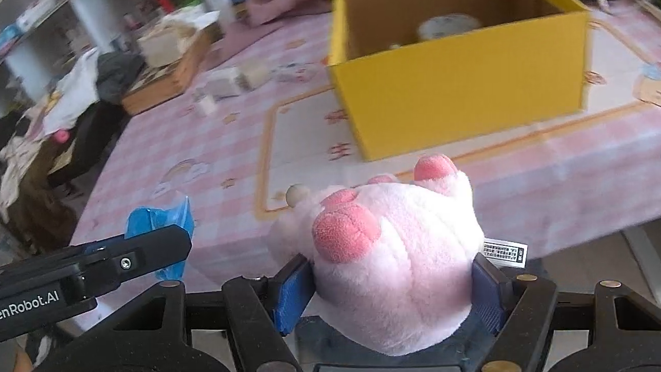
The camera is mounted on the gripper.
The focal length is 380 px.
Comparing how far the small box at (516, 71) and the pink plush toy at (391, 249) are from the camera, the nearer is the pink plush toy.
